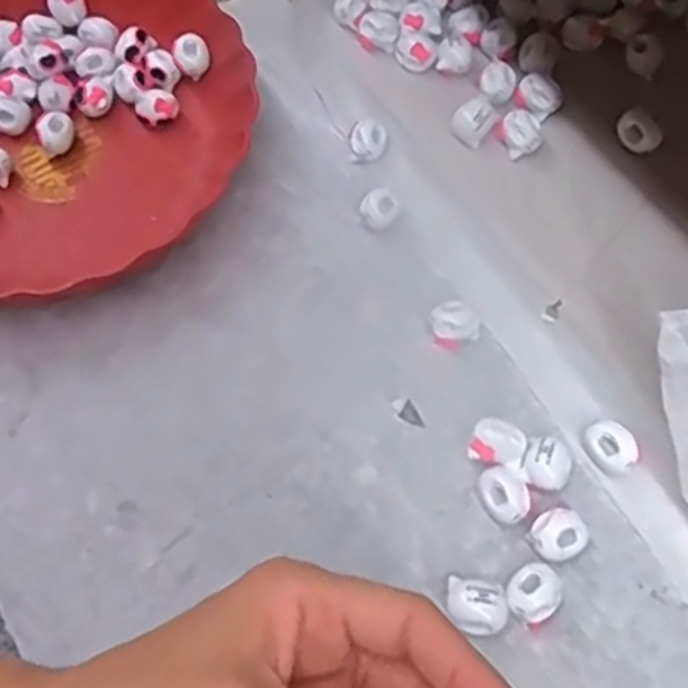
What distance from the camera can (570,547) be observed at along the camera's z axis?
39.7cm

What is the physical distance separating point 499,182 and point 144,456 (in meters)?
0.243

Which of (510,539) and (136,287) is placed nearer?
(510,539)

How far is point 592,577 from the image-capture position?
410 millimetres

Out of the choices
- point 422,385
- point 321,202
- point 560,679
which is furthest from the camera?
point 321,202

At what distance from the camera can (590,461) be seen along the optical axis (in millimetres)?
429

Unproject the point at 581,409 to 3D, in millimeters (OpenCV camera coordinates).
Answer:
(116, 31, 436)

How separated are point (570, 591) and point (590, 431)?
7.3 centimetres

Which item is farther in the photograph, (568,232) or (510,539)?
(568,232)

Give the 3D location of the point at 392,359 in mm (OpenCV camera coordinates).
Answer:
(25, 7, 447)

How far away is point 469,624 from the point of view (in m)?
0.386

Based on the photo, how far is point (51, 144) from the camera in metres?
0.488

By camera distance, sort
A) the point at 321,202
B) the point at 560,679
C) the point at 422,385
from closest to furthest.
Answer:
the point at 560,679
the point at 422,385
the point at 321,202

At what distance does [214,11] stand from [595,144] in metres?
0.242

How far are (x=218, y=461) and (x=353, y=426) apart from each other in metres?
0.069

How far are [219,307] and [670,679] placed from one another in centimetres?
26.9

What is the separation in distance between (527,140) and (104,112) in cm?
25.4

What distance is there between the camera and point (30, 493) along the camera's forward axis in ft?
1.354

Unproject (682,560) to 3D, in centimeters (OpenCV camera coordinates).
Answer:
(15.2, 9.6, 41.1)

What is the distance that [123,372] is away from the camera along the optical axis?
17.24 inches

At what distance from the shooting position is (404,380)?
44.3cm

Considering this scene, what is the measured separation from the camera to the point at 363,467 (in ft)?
1.399

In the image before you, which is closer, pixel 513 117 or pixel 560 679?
pixel 560 679
